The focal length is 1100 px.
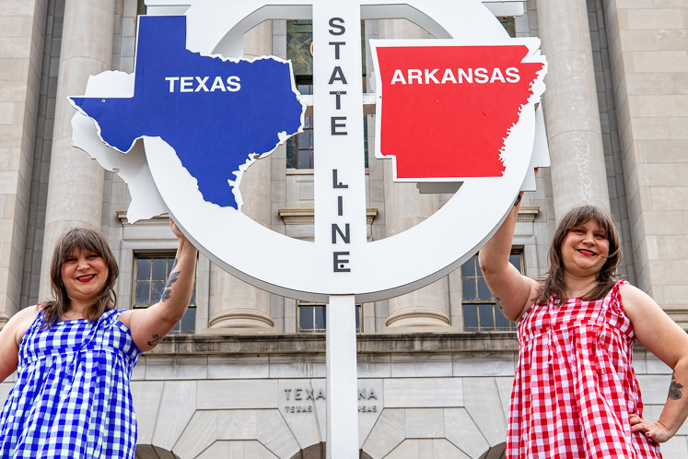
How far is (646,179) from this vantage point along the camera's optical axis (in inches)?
818

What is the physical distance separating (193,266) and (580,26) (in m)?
17.8

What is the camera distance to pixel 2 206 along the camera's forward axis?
800 inches

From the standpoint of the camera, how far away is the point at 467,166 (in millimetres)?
6141

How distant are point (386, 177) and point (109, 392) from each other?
53.0 ft

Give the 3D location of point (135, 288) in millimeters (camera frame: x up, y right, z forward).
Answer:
(-1152, -4041, 21251)

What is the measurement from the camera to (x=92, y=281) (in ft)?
18.2

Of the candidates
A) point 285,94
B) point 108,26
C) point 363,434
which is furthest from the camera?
point 108,26

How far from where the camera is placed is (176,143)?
607 centimetres

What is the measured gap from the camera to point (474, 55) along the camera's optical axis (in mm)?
6496

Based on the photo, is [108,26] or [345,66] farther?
[108,26]

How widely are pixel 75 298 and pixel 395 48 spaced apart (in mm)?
2369

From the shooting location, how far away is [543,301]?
5.58 meters

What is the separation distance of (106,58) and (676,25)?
37.7ft

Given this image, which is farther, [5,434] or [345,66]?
[345,66]

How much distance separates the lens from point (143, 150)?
6064 mm

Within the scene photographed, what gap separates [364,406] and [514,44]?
492 inches

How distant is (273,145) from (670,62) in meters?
17.2

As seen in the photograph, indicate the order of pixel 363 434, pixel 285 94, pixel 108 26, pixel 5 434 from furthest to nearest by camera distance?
pixel 108 26
pixel 363 434
pixel 285 94
pixel 5 434

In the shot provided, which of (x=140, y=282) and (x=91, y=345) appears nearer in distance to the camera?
(x=91, y=345)

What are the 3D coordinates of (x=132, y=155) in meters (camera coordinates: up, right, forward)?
(0.41, -1.18, 6.08)

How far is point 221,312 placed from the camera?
19728 millimetres

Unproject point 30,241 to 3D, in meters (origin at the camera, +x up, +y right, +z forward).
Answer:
(-0.22, -6.09, 21.26)
